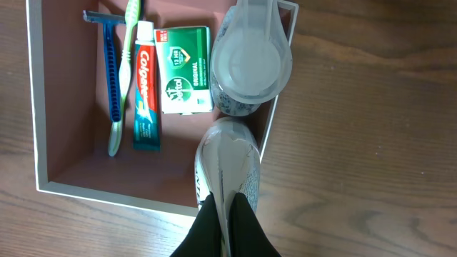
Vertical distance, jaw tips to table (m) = 0.192
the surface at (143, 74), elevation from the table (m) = 0.023
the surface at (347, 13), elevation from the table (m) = 0.000
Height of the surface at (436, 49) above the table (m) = 0.000
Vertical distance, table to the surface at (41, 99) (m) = 0.089
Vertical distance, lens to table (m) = 0.273
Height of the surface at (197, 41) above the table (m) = 0.030
